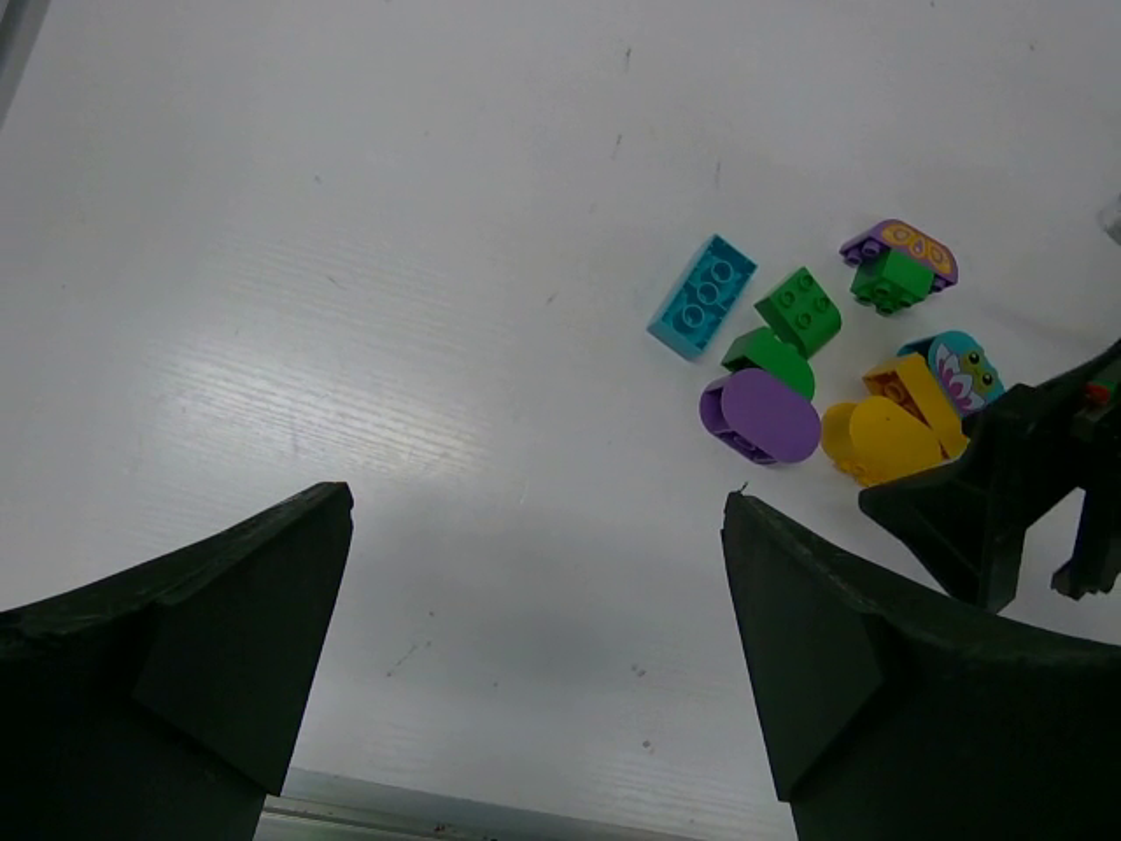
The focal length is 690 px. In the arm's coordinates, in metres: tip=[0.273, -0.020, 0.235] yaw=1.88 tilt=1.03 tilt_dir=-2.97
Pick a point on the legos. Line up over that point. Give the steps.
Legos: pixel (771, 360)
Spot straight below the gripper: (457, 511)
Error right in the image ~ 0.165 m
Error up in the image ~ 0.084 m
Image right, in the arm's axes = (cos(yaw), sin(yaw)) = (cos(1.88), sin(1.88)) = (-0.304, 0.953)
Image up, in the arm's axes = (-sin(yaw), cos(yaw)) = (-0.953, -0.304)
Move = error right * image right + error up * image up = 0.165 * (-0.304, 0.953) + 0.084 * (-0.953, -0.304) = (-0.130, 0.132) m
Goal = tip + move = (0.273, -0.020) + (-0.130, 0.132) = (0.143, 0.112) m
Distance to move = sqrt((-0.130)**2 + 0.132**2) = 0.185 m
Lined up to begin with (within 0.02 m)? 0.185 >= 0.02, so no
